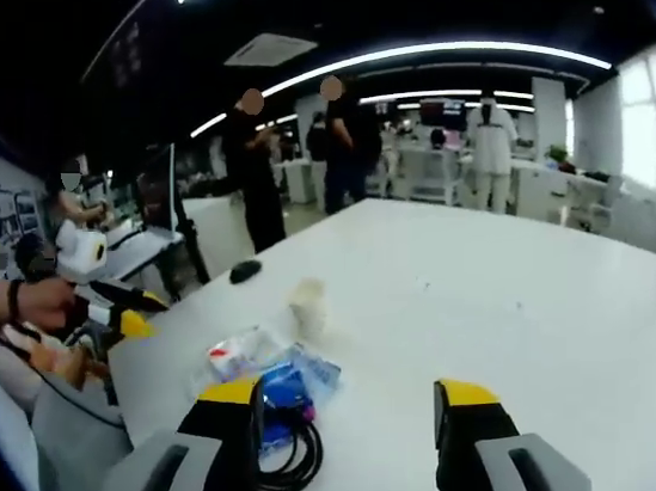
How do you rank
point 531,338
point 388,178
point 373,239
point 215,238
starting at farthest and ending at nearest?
point 388,178
point 215,238
point 373,239
point 531,338

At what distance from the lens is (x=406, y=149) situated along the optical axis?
2.41m

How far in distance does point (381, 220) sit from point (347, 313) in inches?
20.26

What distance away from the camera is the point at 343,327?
41.7 centimetres

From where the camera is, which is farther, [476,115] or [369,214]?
[476,115]

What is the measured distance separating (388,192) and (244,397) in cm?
292.3

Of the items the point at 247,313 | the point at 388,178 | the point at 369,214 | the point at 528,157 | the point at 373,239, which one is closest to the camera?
the point at 247,313

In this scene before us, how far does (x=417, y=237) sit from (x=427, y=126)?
271.8cm

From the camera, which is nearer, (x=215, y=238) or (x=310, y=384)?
(x=310, y=384)

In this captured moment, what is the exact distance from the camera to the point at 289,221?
11.574 ft

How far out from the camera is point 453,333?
0.35 metres

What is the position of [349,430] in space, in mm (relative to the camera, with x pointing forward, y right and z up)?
(240, 22, -217)

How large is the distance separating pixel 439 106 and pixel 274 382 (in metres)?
3.36

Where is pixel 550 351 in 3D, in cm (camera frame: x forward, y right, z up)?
(25.3, 34.3, -15.9)

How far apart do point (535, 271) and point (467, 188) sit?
7.846 feet

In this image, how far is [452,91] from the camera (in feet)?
13.09

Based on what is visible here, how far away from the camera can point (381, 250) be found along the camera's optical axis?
26.39 inches

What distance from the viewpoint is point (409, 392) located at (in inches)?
10.83

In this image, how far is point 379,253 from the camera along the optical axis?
0.66 metres

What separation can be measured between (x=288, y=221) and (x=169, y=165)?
3.01 meters

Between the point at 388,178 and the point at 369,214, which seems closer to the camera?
the point at 369,214

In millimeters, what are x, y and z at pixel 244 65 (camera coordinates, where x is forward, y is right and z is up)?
(2593, -1130, 2393)

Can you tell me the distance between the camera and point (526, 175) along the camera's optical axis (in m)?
2.10
